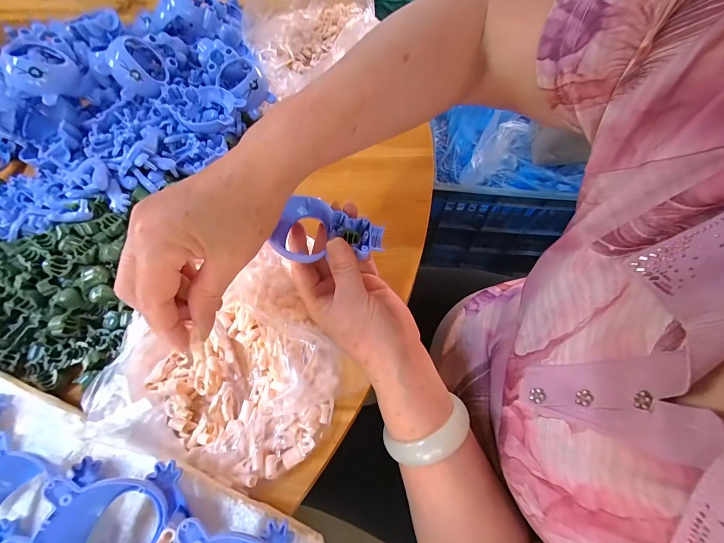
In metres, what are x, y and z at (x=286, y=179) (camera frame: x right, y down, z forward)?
(-0.044, -0.054, 0.188)

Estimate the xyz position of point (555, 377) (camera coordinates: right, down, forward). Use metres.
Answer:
(0.135, 0.074, 0.225)

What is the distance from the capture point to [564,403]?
21.3 cm

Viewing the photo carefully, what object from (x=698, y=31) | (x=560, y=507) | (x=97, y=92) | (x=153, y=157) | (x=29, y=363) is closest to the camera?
(x=698, y=31)

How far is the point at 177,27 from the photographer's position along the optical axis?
1.388 feet

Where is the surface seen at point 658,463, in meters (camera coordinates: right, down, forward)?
(0.148, 0.096, 0.161)

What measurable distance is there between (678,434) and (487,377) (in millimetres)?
174

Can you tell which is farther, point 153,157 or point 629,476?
point 153,157

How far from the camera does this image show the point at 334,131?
201 mm

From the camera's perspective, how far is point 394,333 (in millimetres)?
231

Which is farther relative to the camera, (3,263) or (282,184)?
(3,263)

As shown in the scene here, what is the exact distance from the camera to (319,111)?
19.6cm

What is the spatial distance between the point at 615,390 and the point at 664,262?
0.268 ft

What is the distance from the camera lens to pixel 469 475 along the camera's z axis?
233 millimetres

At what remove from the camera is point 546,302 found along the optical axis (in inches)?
9.84

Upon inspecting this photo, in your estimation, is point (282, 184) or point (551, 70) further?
point (551, 70)

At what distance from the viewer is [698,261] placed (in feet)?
0.575

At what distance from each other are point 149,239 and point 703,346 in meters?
0.270

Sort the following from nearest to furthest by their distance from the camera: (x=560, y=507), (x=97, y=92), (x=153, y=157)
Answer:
(x=560, y=507), (x=153, y=157), (x=97, y=92)

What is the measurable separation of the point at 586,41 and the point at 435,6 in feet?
0.345

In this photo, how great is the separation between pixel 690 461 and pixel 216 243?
0.837ft

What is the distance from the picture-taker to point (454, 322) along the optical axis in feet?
1.275

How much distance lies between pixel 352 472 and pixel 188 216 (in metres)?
0.452
